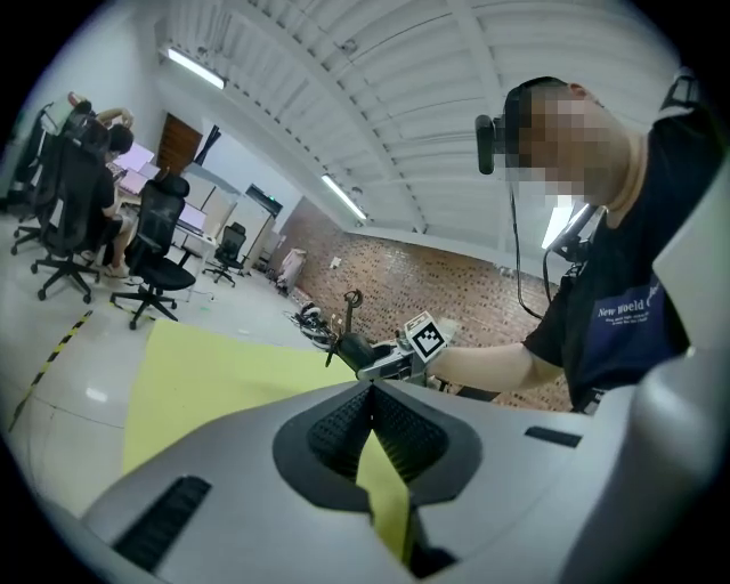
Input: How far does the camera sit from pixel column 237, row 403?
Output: 23.6 cm.
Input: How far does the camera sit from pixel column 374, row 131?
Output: 171.1 cm.
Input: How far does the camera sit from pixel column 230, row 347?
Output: 37.1 cm.
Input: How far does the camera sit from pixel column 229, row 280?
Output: 279.5 cm.
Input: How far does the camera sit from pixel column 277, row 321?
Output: 270.3 cm.
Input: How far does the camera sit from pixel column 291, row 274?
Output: 475.5 cm.
